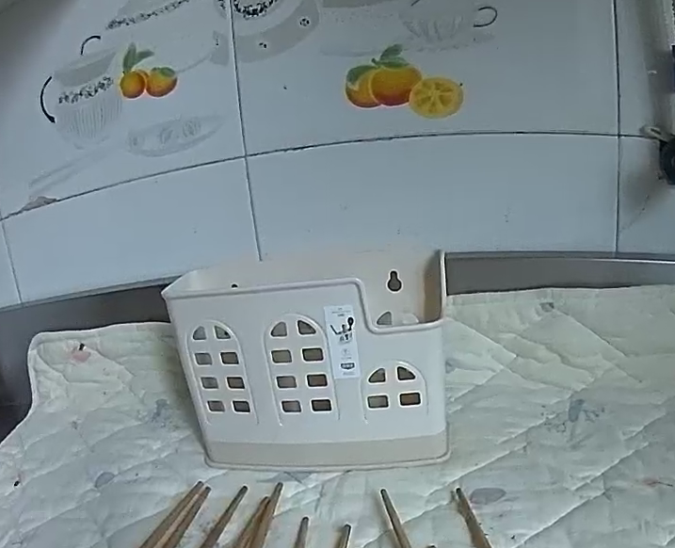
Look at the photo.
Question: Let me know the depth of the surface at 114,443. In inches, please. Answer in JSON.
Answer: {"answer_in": 19.3}

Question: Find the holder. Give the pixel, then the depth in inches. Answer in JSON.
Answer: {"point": [312, 372], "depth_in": 15.3}

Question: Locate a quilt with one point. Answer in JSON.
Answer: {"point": [674, 457]}

